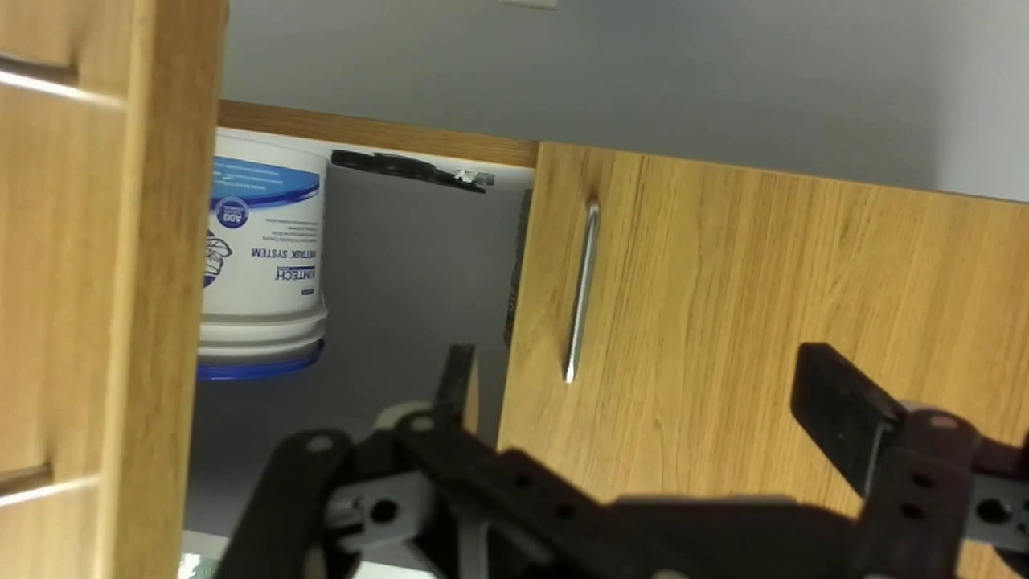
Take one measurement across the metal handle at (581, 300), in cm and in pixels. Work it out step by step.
Physical size ≈ 10.5 cm
Endpoints: (569, 383), (596, 200)
Apparent size = √((596 − 569)² + (383 − 200)²) = 185 px
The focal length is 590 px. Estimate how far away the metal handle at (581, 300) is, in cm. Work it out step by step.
Depth = focal length × physical size ÷ apparent size = 590 × 10.5 ÷ 185 = 33.5 cm
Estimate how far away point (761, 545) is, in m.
0.086
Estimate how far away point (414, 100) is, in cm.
70.9
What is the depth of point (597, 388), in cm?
34.3
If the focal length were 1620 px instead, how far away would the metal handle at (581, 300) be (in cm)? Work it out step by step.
Depth = focal length × physical size ÷ apparent size = 1620 × 10.5 ÷ 185 = 91.9 cm
